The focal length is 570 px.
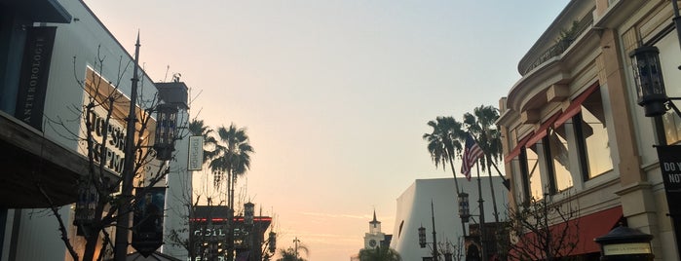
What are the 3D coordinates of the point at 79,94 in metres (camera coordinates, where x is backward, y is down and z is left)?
(-20.70, -1.30, 9.54)

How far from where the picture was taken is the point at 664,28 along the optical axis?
1495 centimetres

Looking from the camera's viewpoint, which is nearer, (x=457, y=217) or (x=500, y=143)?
(x=500, y=143)

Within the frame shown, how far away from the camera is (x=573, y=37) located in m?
21.1

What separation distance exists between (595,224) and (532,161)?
7.47 m

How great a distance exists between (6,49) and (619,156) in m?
18.7

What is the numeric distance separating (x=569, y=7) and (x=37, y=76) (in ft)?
62.0

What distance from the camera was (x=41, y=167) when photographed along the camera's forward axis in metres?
13.5

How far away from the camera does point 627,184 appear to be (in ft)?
54.6

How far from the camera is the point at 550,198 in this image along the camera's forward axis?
22.2 meters

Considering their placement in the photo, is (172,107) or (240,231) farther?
(240,231)

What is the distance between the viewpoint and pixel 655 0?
15305 millimetres

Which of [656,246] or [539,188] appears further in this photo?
[539,188]

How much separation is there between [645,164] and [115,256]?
1398cm

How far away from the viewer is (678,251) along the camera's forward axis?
48.1 feet

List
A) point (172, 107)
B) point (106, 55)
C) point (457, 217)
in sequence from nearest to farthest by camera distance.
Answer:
point (172, 107) → point (106, 55) → point (457, 217)

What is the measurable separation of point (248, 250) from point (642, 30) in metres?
25.8

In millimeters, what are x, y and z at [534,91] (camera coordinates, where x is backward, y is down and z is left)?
(-22406, -1560, -7665)

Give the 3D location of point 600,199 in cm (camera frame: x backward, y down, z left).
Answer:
(-1900, 230, -872)

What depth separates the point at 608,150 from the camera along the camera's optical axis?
18859 mm

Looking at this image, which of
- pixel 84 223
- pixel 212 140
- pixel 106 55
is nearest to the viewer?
pixel 84 223

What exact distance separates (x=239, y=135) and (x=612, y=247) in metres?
40.9

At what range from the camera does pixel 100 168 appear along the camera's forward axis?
11008mm
